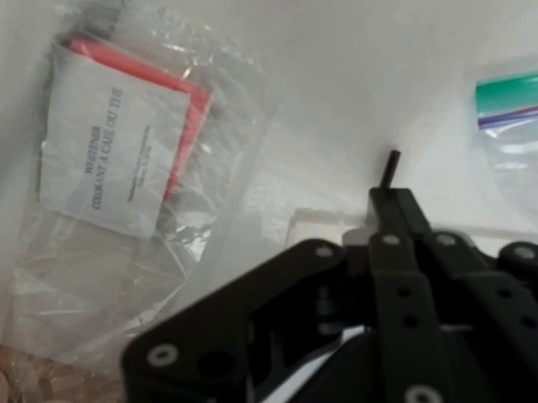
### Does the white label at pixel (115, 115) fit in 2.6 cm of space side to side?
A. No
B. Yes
A

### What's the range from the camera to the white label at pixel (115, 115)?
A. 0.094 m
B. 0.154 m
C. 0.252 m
B

